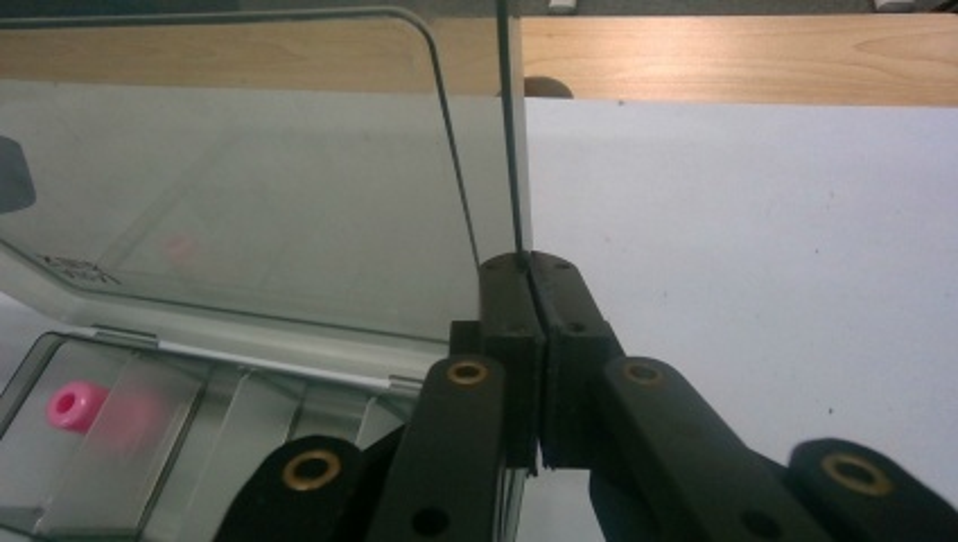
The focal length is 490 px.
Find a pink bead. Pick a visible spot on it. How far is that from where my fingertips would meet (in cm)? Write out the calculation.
Where the fingertips would meet: pixel (516, 299), depth ≈ 11.2 cm
Pink bead: pixel (77, 400), depth ≈ 18.0 cm
Ahead = object depth − fingertip depth = 18.0 − 11.2 = 6.8 cm
Right of the fingertips ≈ -15.7 cm
Down from the fingertips ≈ 4.2 cm
Distance = √(ahead² + right² + down²) = √(6.8² + (-15.7)² + 4.2²) = 17.6 cm
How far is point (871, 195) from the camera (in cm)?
21.3
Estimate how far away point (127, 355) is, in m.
0.199
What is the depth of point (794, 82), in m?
0.276
